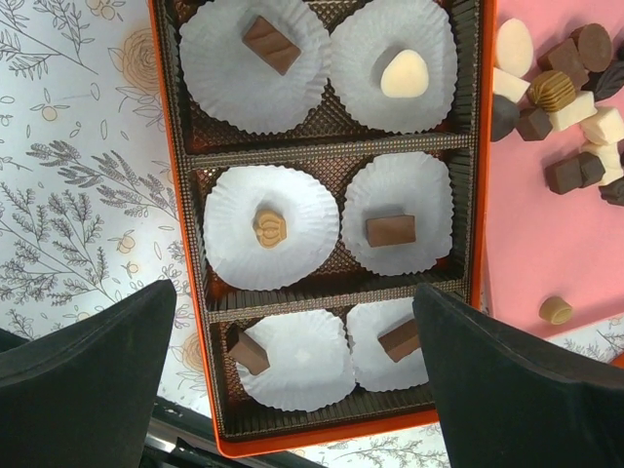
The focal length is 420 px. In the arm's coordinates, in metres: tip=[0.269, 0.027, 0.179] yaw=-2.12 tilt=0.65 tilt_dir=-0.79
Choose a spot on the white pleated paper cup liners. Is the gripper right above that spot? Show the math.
White pleated paper cup liners: pixel (312, 226)
Going straight down, the gripper lands at: (259, 210)
Offset right in the image: about 0.039 m
Offset up in the image: about -0.014 m
Image right, in the arm's axes = (cos(yaw), sin(yaw)) = (cos(-2.12), sin(-2.12)) = (-0.522, -0.853)
Image up, in the arm's axes = (-sin(yaw), cos(yaw)) = (0.853, -0.522)
Move = offset right * image right + offset up * image up = 0.039 * (-0.522, -0.853) + (-0.014) * (0.853, -0.522) = (-0.032, -0.026) m
Goal = tip + move = (0.269, 0.027) + (-0.032, -0.026) = (0.237, 0.001) m
Distance to move = sqrt((-0.032)^2 + (-0.026)^2) = 0.041 m
Lined up (within 0.02 m)? 0.041 >= 0.02, so no
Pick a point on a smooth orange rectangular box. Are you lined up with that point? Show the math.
Smooth orange rectangular box: pixel (485, 146)
Going straight down, the gripper lands at: (259, 210)
Offset right in the image: about 0.144 m
Offset up in the image: about 0.046 m
Image right, in the arm's axes = (cos(yaw), sin(yaw)) = (cos(-2.12), sin(-2.12)) = (-0.522, -0.853)
Image up, in the arm's axes = (-sin(yaw), cos(yaw)) = (0.853, -0.522)
Move = offset right * image right + offset up * image up = 0.144 * (-0.522, -0.853) + 0.046 * (0.853, -0.522) = (-0.036, -0.147) m
Goal = tip + move = (0.269, 0.027) + (-0.036, -0.147) = (0.233, -0.120) m
Distance to move = sqrt((-0.036)^2 + (-0.147)^2) = 0.151 m
Lined up (within 0.02 m)? 0.151 >= 0.02, so no
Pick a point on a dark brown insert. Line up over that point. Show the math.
Dark brown insert: pixel (326, 148)
Going straight down, the gripper lands at: (259, 210)
Offset right in the image: about 0.041 m
Offset up in the image: about 0.045 m
Image right, in the arm's axes = (cos(yaw), sin(yaw)) = (cos(-2.12), sin(-2.12)) = (-0.522, -0.853)
Image up, in the arm's axes = (-sin(yaw), cos(yaw)) = (0.853, -0.522)
Move = offset right * image right + offset up * image up = 0.041 * (-0.522, -0.853) + 0.045 * (0.853, -0.522) = (0.017, -0.058) m
Goal = tip + move = (0.269, 0.027) + (0.017, -0.058) = (0.286, -0.031) m
Distance to move = sqrt(0.017^2 + (-0.058)^2) = 0.060 m
Already lined up (within 0.02 m)? 0.060 >= 0.02, so no
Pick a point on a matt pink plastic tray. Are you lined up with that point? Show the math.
Matt pink plastic tray: pixel (609, 253)
Going straight down, the gripper lands at: (259, 210)
Offset right in the image: about 0.315 m
Offset up in the image: about -0.051 m
Image right, in the arm's axes = (cos(yaw), sin(yaw)) = (cos(-2.12), sin(-2.12)) = (-0.522, -0.853)
Image up, in the arm's axes = (-sin(yaw), cos(yaw)) = (0.853, -0.522)
Move = offset right * image right + offset up * image up = 0.315 * (-0.522, -0.853) + (-0.051) * (0.853, -0.522) = (-0.208, -0.242) m
Goal = tip + move = (0.269, 0.027) + (-0.208, -0.242) = (0.061, -0.215) m
Distance to move = sqrt((-0.208)^2 + (-0.242)^2) = 0.319 m
Lined up (within 0.02 m)? 0.319 >= 0.02, so no
